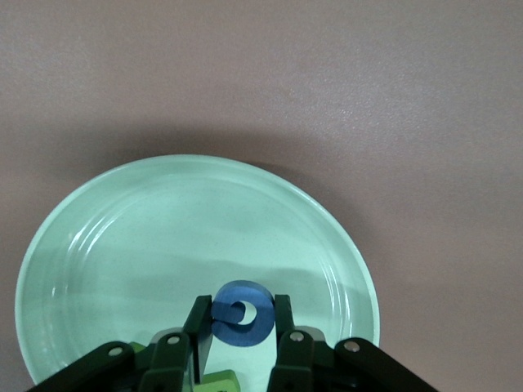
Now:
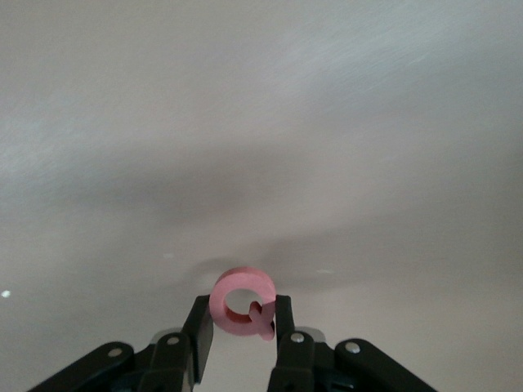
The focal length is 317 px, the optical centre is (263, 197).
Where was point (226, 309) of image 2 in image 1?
moved
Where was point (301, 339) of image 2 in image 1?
on the gripper
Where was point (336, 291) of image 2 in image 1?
out of view
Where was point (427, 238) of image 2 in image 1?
out of view
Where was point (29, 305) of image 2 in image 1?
out of view
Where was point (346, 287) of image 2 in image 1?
out of view
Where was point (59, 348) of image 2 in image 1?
out of view
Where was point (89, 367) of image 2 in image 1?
on the gripper
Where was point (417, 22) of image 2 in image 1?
out of view
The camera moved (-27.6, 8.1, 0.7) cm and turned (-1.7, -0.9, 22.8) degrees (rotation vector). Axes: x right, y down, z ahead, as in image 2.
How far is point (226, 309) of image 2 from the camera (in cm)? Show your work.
In image 1: it moved, so can't triangulate
Depth ≈ 15.4 cm
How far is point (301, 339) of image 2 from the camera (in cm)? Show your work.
In image 1: it moves with the camera, so can't triangulate
Depth ≈ 11.5 cm
